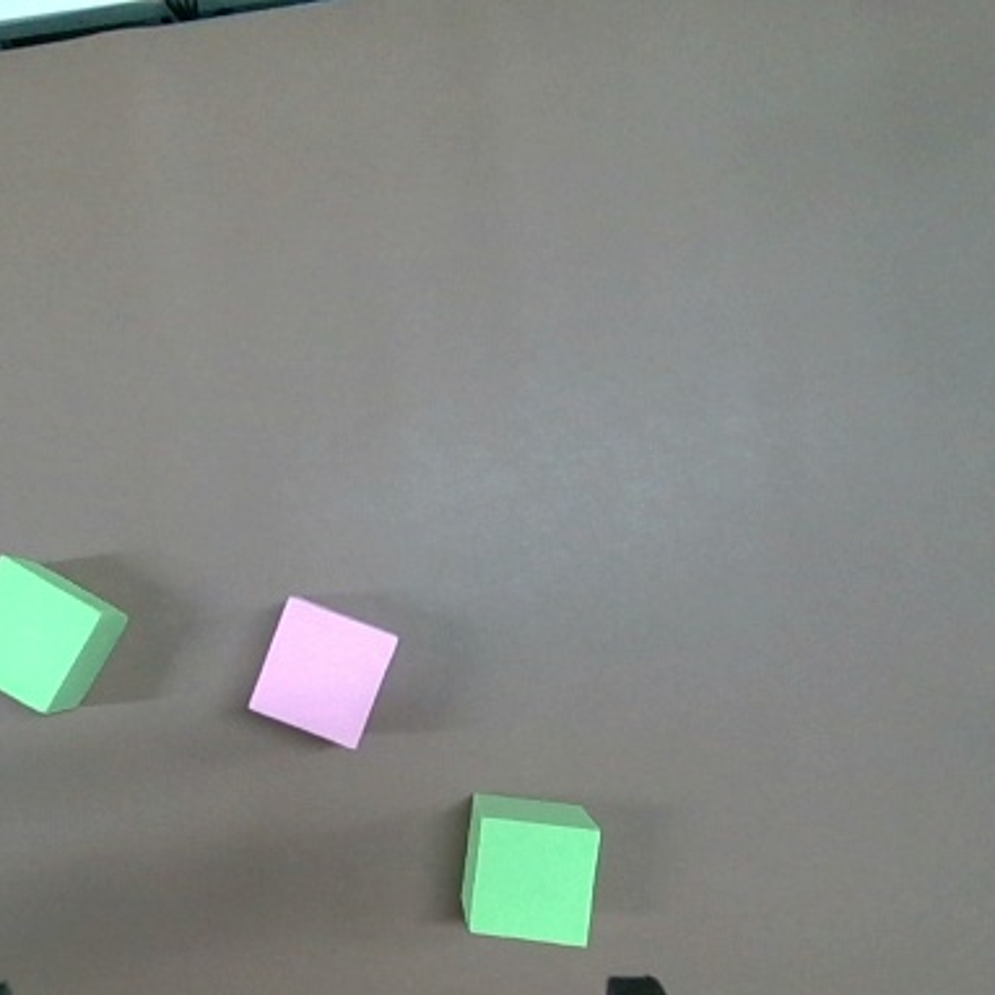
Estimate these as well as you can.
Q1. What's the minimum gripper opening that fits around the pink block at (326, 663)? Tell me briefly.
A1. Around 57 mm, I'd say.

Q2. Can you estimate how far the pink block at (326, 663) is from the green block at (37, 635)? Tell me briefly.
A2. Around 145 mm.

